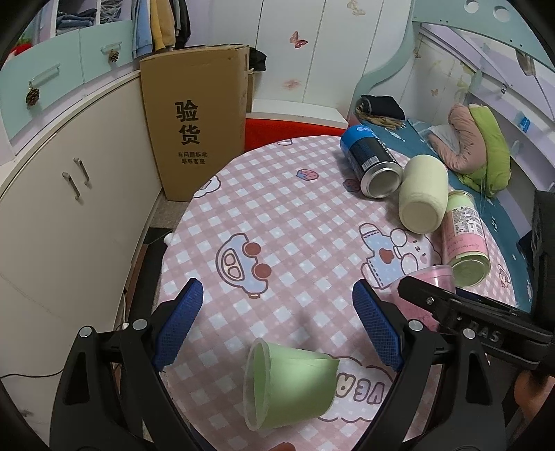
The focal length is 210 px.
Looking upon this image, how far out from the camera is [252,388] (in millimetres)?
123

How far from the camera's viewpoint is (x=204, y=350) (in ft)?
0.454

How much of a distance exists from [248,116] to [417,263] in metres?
1.221

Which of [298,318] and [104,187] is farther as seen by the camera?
[104,187]

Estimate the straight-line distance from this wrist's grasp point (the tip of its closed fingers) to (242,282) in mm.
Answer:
63

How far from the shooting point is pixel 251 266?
195 mm

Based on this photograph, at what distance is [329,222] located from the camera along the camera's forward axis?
24.2cm

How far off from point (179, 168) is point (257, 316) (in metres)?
1.025

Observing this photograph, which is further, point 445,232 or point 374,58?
point 374,58

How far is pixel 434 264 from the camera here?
218mm

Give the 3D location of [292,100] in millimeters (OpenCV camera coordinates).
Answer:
(108, -913, 1394)

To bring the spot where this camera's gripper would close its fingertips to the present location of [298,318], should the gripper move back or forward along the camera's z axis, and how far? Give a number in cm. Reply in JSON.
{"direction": "forward", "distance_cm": 3.6}

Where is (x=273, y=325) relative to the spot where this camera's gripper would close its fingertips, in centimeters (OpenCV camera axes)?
(-0.3, 4.9, 3.0)

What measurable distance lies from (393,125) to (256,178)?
1420 mm

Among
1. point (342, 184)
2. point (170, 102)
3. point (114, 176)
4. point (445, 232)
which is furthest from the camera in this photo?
point (170, 102)

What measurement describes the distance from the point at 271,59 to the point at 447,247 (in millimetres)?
1505

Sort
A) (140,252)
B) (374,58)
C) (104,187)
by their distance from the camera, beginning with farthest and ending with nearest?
1. (374,58)
2. (140,252)
3. (104,187)

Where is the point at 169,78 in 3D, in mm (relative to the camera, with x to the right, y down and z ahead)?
(-432, -578, 625)

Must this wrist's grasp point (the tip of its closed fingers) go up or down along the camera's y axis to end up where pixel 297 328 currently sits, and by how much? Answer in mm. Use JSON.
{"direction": "down", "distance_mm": 52}

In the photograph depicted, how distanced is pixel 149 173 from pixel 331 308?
107.7 centimetres

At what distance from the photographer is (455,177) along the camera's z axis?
1.014 m

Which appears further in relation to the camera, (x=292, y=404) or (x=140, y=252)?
(x=140, y=252)

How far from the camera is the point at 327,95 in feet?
4.476

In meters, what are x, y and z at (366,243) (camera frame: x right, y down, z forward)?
(0.101, 0.023, 0.228)

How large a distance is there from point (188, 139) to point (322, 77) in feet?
3.466

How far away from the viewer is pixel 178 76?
62.7 centimetres

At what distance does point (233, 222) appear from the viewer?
0.226 m
